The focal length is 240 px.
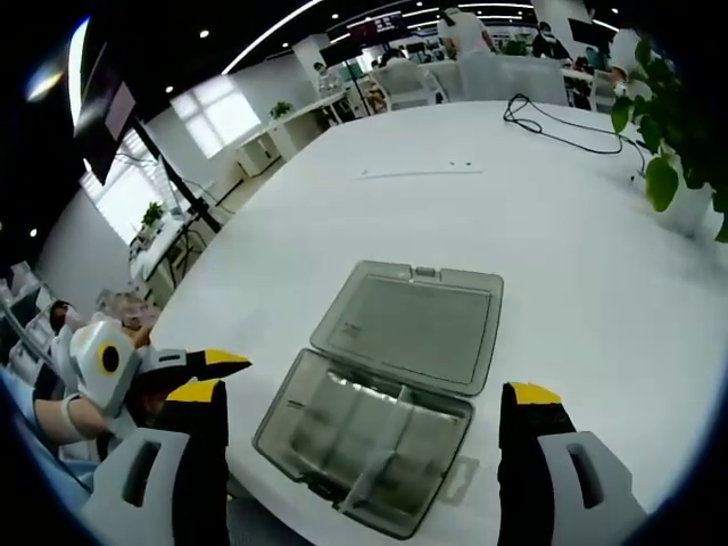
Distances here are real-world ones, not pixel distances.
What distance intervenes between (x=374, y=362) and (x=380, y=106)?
4161 millimetres

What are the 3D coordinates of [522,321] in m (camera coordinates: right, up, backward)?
(0.152, -0.042, -0.194)

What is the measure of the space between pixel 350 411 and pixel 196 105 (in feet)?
18.106

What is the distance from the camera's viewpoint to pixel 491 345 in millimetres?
165

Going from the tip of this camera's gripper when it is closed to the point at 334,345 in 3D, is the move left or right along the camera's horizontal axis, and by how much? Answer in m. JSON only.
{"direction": "left", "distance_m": 0.033}

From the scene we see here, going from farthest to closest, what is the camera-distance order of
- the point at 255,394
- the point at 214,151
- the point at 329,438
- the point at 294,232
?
the point at 214,151, the point at 294,232, the point at 255,394, the point at 329,438

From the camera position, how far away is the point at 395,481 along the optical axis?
0.147 m

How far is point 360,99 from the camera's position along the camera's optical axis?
3.144 m

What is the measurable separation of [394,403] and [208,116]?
5448mm

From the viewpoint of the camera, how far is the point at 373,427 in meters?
0.187

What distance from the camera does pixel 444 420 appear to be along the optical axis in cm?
16.9

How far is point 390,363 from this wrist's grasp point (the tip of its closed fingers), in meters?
0.072

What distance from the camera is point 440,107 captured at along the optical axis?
2.325 feet

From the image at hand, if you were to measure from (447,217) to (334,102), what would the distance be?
157.49 inches

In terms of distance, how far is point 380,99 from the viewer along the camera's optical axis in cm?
310.2

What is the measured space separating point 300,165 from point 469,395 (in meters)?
0.833

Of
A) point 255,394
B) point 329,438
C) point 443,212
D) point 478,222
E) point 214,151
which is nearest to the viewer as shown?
point 329,438

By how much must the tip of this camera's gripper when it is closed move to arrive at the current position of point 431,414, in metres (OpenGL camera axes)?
(0.053, -0.055, -0.052)

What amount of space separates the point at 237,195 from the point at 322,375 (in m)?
4.540

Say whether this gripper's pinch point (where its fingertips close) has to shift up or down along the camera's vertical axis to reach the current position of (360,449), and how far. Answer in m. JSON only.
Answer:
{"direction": "down", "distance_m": 0.092}

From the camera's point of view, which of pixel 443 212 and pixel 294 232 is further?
pixel 294 232

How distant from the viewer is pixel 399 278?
0.254 metres

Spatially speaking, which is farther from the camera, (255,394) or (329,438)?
(255,394)

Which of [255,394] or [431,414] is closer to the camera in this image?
[431,414]

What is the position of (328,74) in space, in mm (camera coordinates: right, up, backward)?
(-600, 3341, -2862)

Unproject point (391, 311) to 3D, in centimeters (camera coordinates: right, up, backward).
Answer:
(2.6, -3.2, -23.2)

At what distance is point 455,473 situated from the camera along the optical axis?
0.354ft
